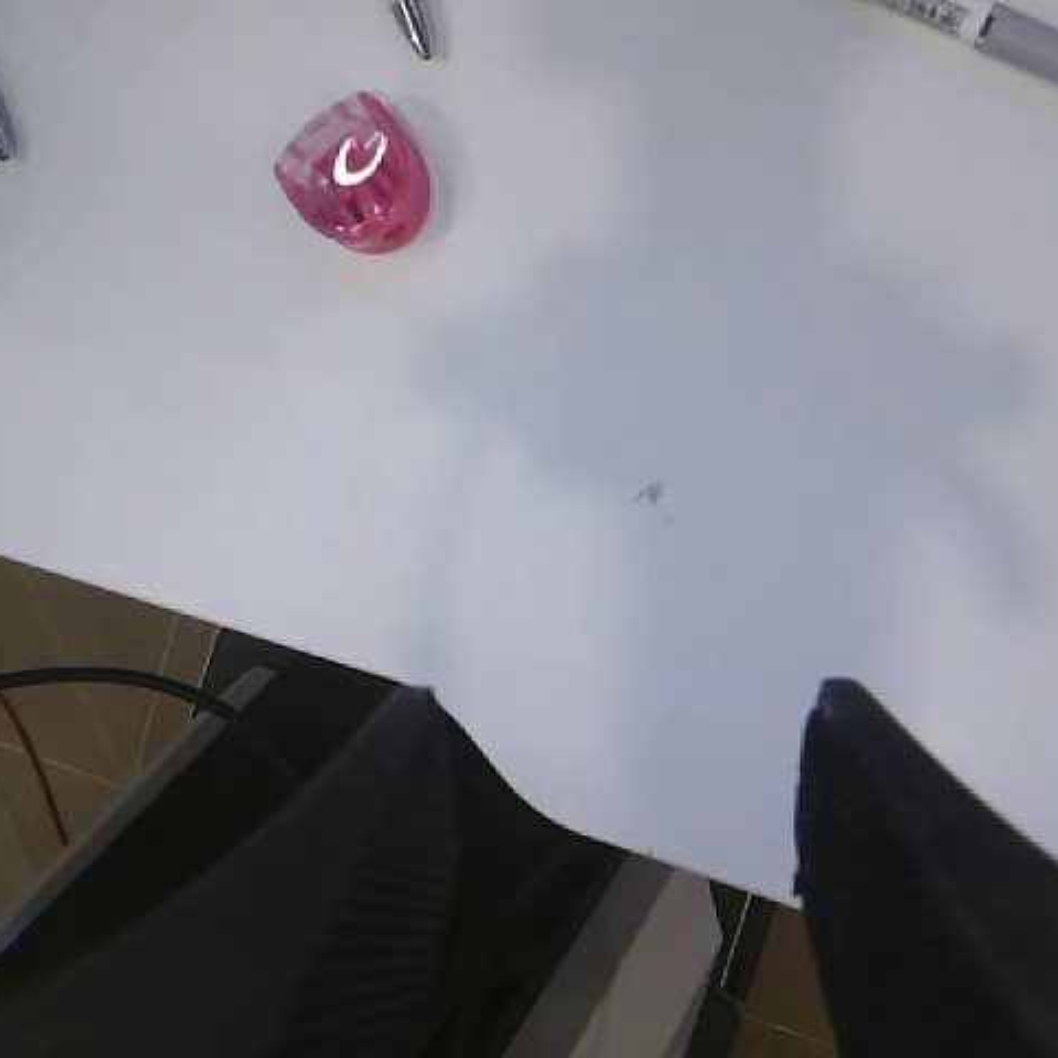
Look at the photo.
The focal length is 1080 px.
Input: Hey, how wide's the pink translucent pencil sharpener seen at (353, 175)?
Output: 3.7cm.
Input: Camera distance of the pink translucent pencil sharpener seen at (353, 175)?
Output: 30.0cm.
